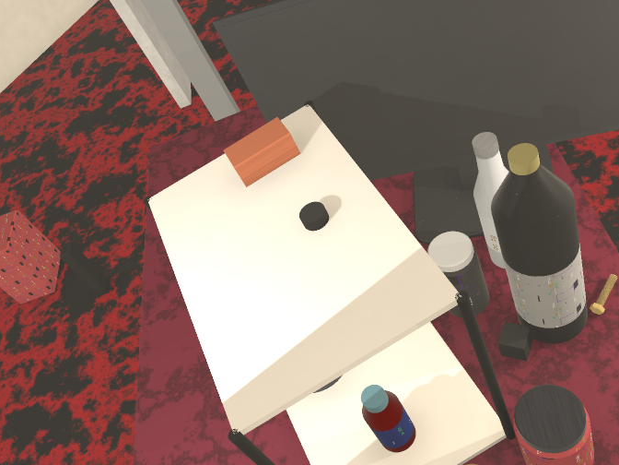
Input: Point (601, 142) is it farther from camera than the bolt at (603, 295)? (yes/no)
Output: yes
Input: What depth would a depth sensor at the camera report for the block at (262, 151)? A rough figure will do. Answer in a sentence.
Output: The depth is 787 millimeters.
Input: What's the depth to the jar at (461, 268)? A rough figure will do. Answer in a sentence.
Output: It's about 866 millimeters away.
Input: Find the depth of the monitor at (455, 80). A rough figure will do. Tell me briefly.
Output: About 909 millimeters.
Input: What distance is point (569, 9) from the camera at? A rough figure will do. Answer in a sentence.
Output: It's 816 millimeters away.
